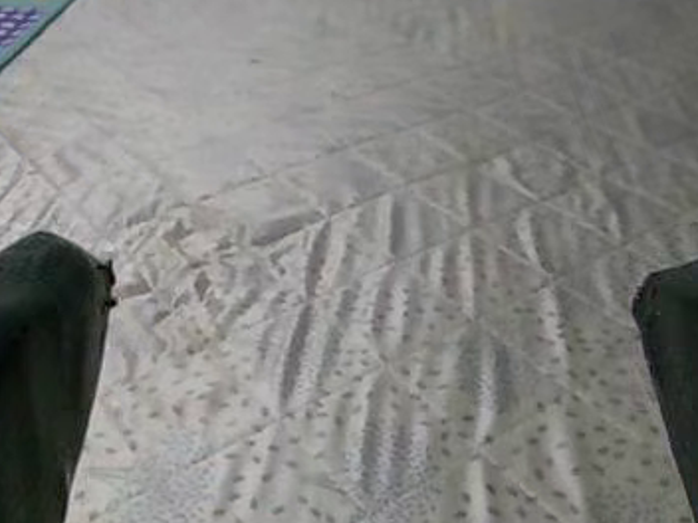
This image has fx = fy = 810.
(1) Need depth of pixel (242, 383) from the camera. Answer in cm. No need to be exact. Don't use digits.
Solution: Sixty-one centimetres.
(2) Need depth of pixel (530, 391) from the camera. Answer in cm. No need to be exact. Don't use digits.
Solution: Sixty-two centimetres.
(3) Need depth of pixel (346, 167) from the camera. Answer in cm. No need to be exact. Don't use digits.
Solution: Eighty-six centimetres.
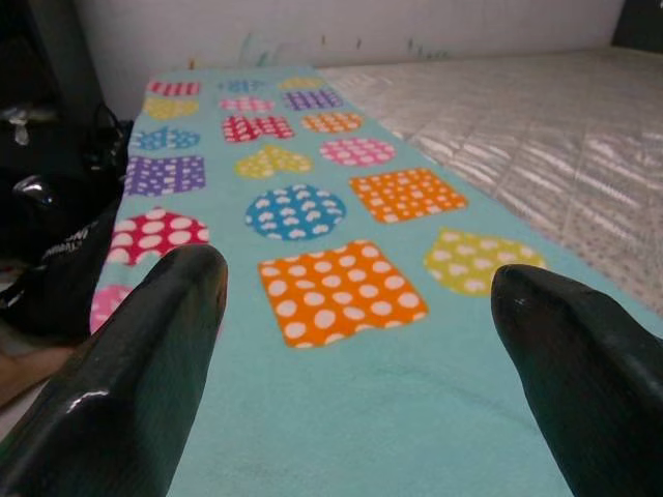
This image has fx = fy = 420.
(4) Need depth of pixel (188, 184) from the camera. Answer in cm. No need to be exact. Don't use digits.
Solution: Sixty-two centimetres.
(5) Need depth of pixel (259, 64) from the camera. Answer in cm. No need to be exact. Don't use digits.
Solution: One hundred thirty-one centimetres.
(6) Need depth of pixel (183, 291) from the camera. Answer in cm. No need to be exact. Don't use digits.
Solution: Eight centimetres.
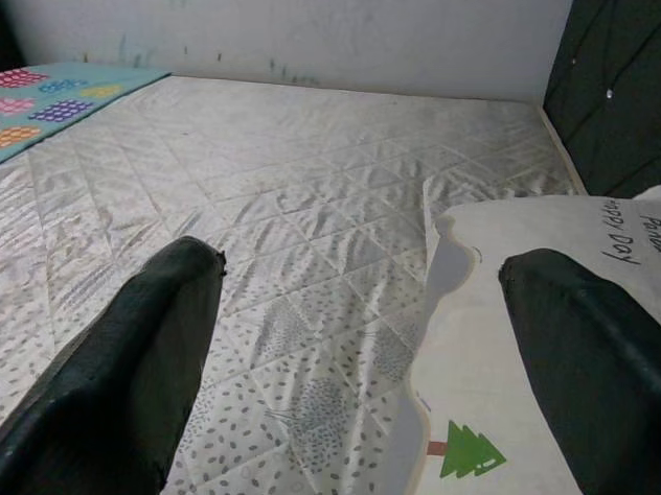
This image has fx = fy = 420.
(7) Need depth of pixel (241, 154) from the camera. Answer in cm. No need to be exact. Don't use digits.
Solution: Ninety-eight centimetres.
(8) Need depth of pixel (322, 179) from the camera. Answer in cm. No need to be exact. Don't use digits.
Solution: Eighty-nine centimetres.
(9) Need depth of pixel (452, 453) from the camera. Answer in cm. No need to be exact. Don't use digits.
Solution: Thirty-two centimetres.
